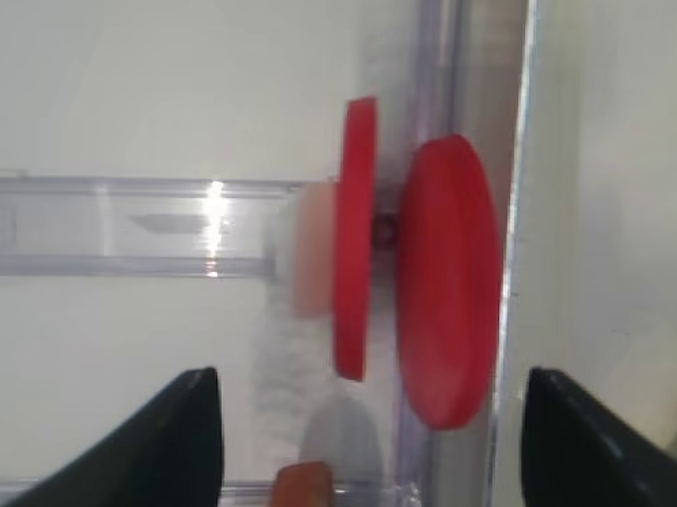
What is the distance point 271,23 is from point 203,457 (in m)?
0.17

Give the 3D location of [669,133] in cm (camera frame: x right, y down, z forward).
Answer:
(11.6, -4.2, 23.0)

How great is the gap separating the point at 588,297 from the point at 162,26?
178 mm

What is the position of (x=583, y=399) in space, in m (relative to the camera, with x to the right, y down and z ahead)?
(0.037, 0.022, 0.102)

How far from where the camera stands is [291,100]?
9.20 inches

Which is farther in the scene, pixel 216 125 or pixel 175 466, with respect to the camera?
pixel 216 125

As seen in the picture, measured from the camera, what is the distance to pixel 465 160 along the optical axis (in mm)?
171

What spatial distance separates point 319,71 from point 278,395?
0.12 m

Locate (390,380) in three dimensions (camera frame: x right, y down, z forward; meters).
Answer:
(0.019, 0.047, 0.250)

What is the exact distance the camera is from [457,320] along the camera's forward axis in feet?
0.54

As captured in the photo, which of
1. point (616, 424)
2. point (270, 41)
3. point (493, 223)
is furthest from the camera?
point (270, 41)

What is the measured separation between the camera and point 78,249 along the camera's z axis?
244 millimetres

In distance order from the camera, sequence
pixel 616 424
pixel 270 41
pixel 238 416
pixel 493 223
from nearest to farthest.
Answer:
pixel 616 424 < pixel 493 223 < pixel 270 41 < pixel 238 416

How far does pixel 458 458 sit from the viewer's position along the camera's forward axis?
25.4cm

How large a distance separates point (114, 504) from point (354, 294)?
9.6 cm

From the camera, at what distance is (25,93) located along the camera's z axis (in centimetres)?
23.6

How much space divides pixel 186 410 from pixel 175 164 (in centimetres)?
15.3

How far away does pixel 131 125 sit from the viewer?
237 mm

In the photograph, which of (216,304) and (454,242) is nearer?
(454,242)

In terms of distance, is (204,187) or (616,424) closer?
(616,424)

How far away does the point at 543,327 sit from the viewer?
244 mm

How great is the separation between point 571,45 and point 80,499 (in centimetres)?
20.9

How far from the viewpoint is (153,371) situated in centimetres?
25.1
